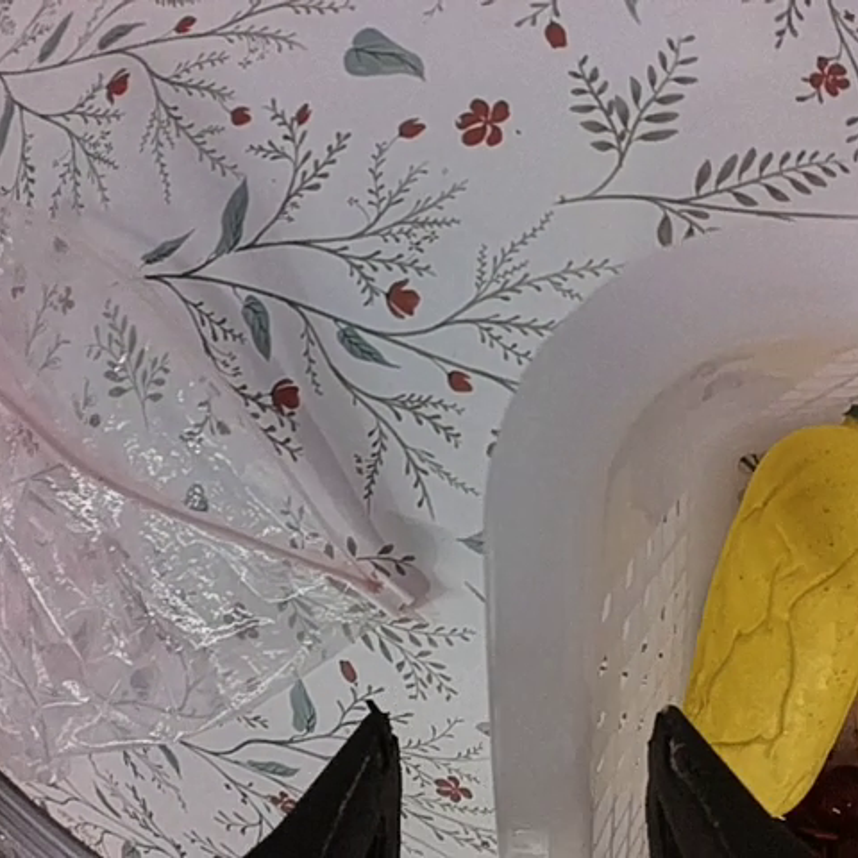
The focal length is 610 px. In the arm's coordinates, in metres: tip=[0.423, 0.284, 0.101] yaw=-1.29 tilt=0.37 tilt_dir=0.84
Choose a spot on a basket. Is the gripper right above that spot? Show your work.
Basket: pixel (538, 538)
Spot straight below the gripper: (579, 562)
Offset right in the picture ≈ -0.013 m
Offset up in the picture ≈ 0.007 m
Picture right, in the arm's axes = (cos(yaw), sin(yaw)) = (cos(-1.29), sin(-1.29)) = (0.277, -0.961)
Picture up, in the arm's axes = (-sin(yaw), cos(yaw)) = (0.961, 0.277)
Move = offset right * picture right + offset up * picture up = -0.013 * (0.277, -0.961) + 0.007 * (0.961, 0.277) = (0.003, 0.014) m
New position = tip + move = (0.423, 0.284) + (0.003, 0.014) = (0.426, 0.298) m
Length of the move = sqrt(0.003^2 + 0.014^2) = 0.014 m
Lined up (within 0.02 m)? 0.014 < 0.02, so yes
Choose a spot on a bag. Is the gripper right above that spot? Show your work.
Bag: pixel (174, 572)
Spot straight below the gripper: (579, 562)
Offset right in the picture ≈ -0.164 m
Offset up in the picture ≈ -0.019 m
Picture right, in the arm's axes = (cos(yaw), sin(yaw)) = (cos(-1.29), sin(-1.29)) = (0.277, -0.961)
Picture up, in the arm's axes = (-sin(yaw), cos(yaw)) = (0.961, 0.277)
Move = offset right * picture right + offset up * picture up = -0.164 * (0.277, -0.961) + (-0.019) * (0.961, 0.277) = (-0.064, 0.152) m
New position = tip + move = (0.423, 0.284) + (-0.064, 0.152) = (0.359, 0.436) m
Length of the move = sqrt((-0.064)^2 + 0.152^2) = 0.165 m
Lined up (within 0.02 m)? 0.165 >= 0.02, so no
